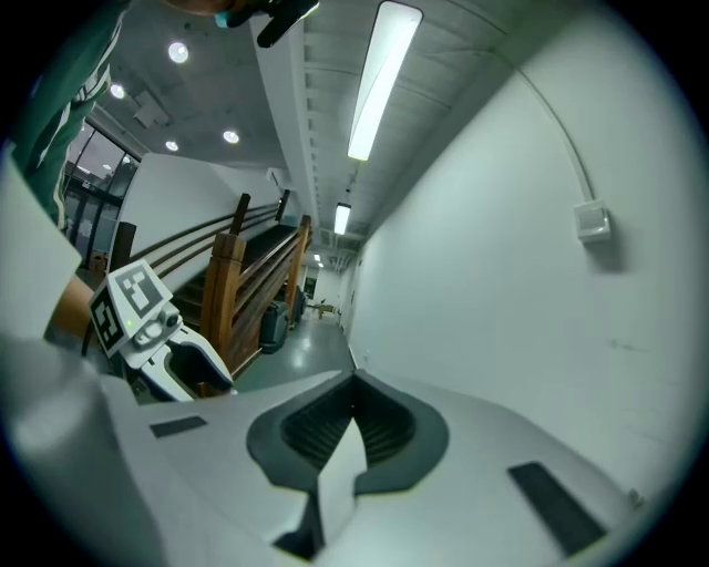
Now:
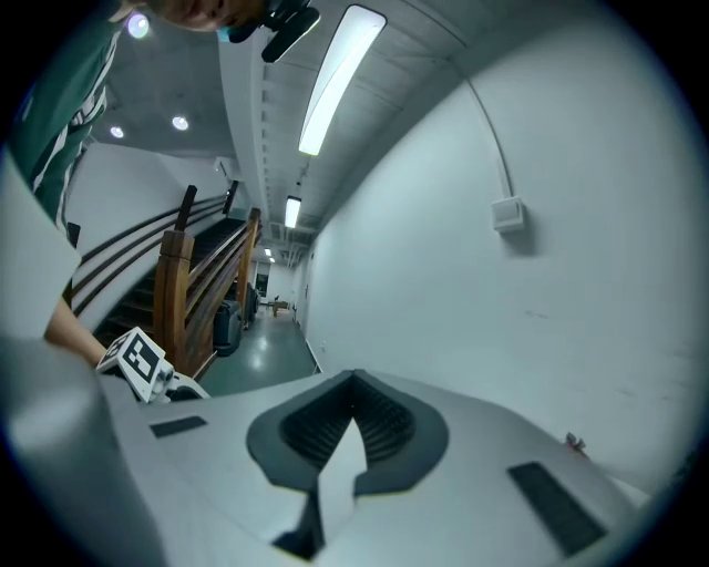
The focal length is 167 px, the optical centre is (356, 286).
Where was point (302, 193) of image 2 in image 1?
[352, 200]
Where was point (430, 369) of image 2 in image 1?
[488, 400]
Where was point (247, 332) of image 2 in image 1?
[292, 332]
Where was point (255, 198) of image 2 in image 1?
[306, 206]
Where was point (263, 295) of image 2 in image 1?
[310, 297]
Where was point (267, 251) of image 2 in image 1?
[316, 257]
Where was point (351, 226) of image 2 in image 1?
[403, 232]
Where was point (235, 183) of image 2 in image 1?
[287, 192]
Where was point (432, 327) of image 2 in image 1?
[496, 351]
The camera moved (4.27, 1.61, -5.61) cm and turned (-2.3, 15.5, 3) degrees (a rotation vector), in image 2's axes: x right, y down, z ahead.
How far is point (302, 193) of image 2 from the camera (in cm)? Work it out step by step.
Match in image 1: (352, 200)
Lens distortion: too large to triangulate
Depth ≈ 249.0 cm
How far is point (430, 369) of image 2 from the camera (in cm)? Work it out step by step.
Match in image 1: (488, 400)
Lens distortion: too large to triangulate
Depth ≈ 57.5 cm
